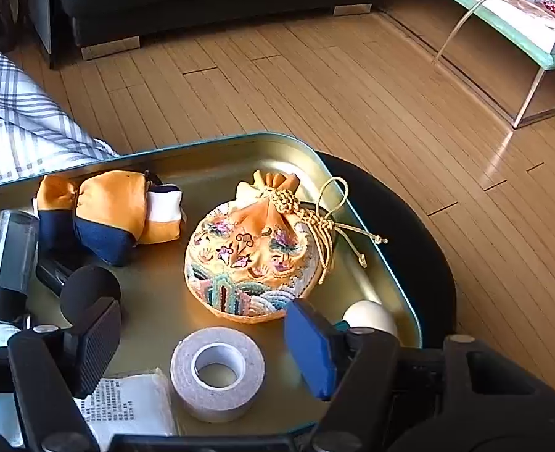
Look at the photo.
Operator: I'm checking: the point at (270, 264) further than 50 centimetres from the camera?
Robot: no
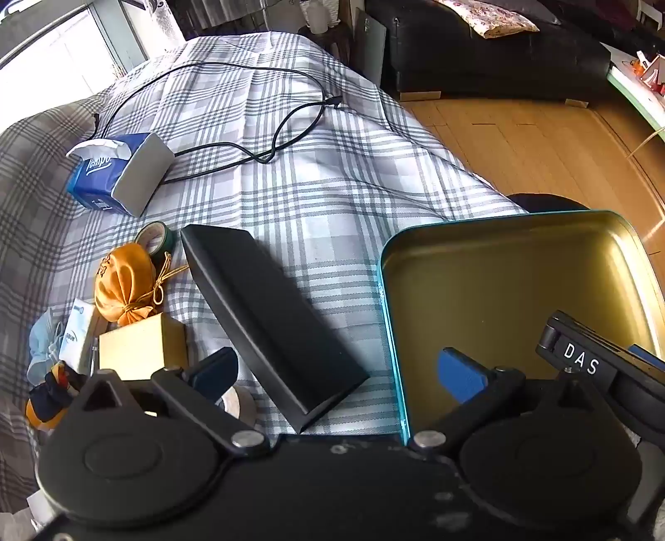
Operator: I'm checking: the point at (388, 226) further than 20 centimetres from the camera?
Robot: yes
